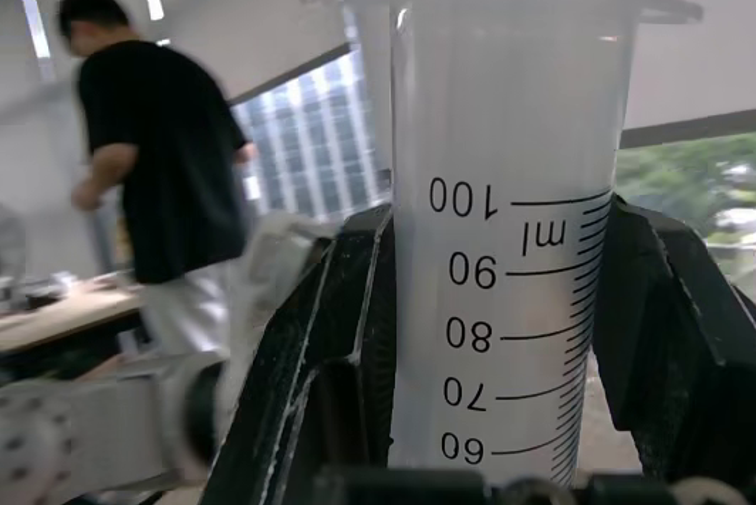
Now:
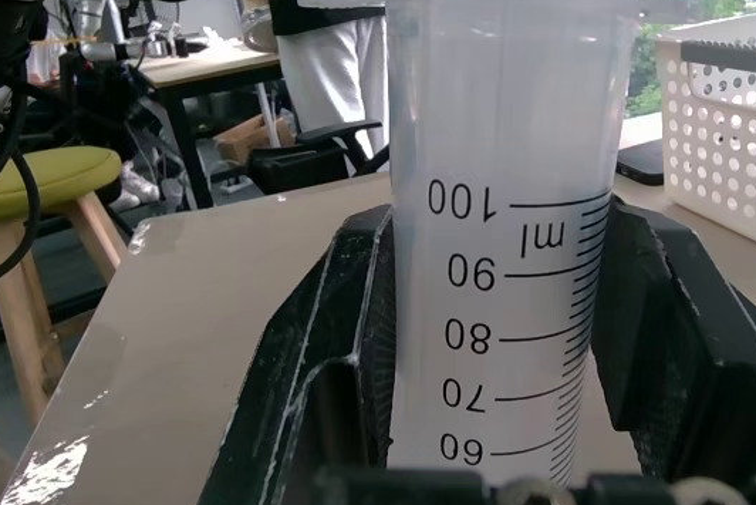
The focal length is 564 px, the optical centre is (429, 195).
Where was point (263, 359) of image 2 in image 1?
on the gripper
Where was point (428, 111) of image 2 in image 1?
moved
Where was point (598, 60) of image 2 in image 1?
moved
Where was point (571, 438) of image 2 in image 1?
on the gripper
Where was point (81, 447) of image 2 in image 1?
out of view
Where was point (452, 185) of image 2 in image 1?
moved
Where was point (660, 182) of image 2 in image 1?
hidden
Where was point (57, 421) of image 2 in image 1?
out of view
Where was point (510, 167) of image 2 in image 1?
moved
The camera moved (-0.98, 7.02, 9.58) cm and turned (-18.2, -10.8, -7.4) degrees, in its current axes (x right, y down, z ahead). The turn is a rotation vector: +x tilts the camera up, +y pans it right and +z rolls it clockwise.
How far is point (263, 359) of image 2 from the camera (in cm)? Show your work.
Same point in image 1: it moves with the camera, so can't triangulate
Estimated depth ~ 6.3 cm
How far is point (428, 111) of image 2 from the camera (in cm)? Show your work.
Same point in image 1: it moved, so can't triangulate
Estimated depth ~ 7.5 cm
